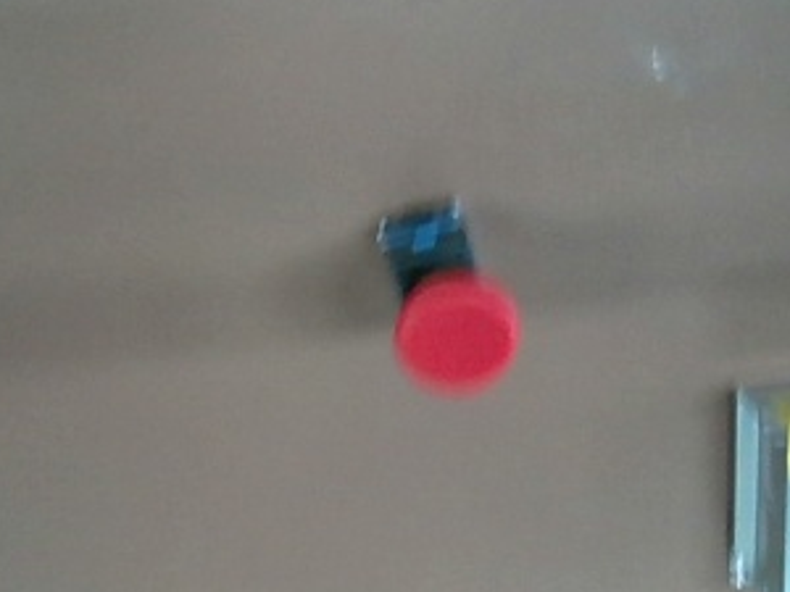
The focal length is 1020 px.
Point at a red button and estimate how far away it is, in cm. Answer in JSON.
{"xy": [459, 322], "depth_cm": 30.9}
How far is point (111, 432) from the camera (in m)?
0.413
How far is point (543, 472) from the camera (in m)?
0.419
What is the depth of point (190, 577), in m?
0.441
